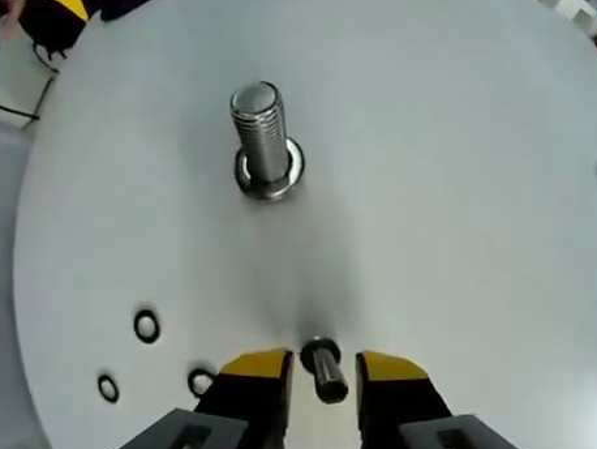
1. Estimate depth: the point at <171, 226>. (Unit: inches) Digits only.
5.8
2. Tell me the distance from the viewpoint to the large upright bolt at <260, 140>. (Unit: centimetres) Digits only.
9.9
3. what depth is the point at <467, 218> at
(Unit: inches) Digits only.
5.7
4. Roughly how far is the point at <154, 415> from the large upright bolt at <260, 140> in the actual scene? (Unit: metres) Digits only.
0.157
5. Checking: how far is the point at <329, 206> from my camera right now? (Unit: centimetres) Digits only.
14.8
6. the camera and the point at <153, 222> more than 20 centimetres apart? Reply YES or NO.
NO
